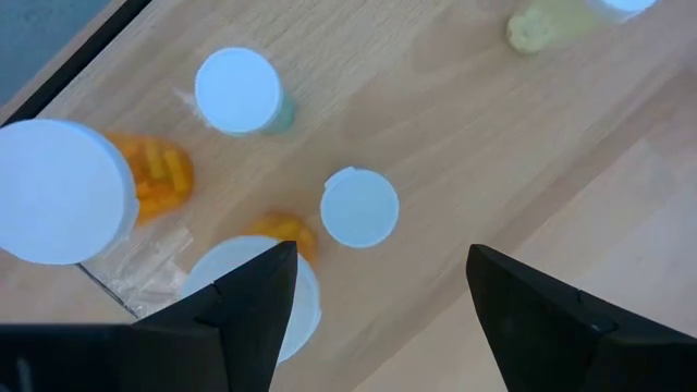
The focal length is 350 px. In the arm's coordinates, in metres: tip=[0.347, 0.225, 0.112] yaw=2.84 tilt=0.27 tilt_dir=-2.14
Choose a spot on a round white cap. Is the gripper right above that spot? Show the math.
Round white cap: at (69, 201)
Spot straight below the gripper: (379, 252)
Offset right in the image ≈ -0.096 m
Offset up in the image ≈ 0.019 m
Image right, in the arm's axes = (cos(yaw), sin(yaw)) = (cos(2.84), sin(2.84)) = (-0.955, 0.297)
Image up, in the arm's axes = (-sin(yaw), cos(yaw)) = (-0.297, -0.955)
Move = offset right × image right + offset up × image up = -0.096 × (-0.955, 0.297) + 0.019 × (-0.297, -0.955) = (0.086, -0.047) m
Target = tip + move = (0.347, 0.225) + (0.086, -0.047) = (0.433, 0.178) m
Distance to move = √(0.086² + (-0.047)²) = 0.098 m
Lined up (within 0.02 m)? 0.098 ≥ 0.02, so no
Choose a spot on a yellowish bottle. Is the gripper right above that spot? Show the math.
Yellowish bottle: at (552, 22)
Spot straight below the gripper: (379, 252)
Offset right in the image ≈ 0.093 m
Offset up in the image ≈ 0.099 m
Image right, in the arm's axes = (cos(yaw), sin(yaw)) = (cos(2.84), sin(2.84)) = (-0.955, 0.297)
Image up, in the arm's axes = (-sin(yaw), cos(yaw)) = (-0.297, -0.955)
Move = offset right × image right + offset up × image up = 0.093 × (-0.955, 0.297) + 0.099 × (-0.297, -0.955) = (-0.118, -0.067) m
Target = tip + move = (0.347, 0.225) + (-0.118, -0.067) = (0.229, 0.158) m
Distance to move = √((-0.118)² + (-0.067)²) = 0.136 m
Lined up (within 0.02 m)? 0.136 ≥ 0.02, so no
